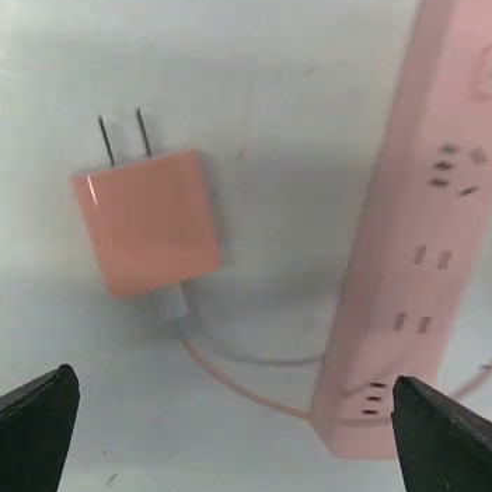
When the pink power strip and the plug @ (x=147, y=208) are slid together sideways, which edge of the plug makes contact, left or right?
A: right
B: left
Answer: A
From the camera's perspective, is 'to the left of the pink power strip' a wrong description of where the plug is?
A: no
B: yes
Answer: A
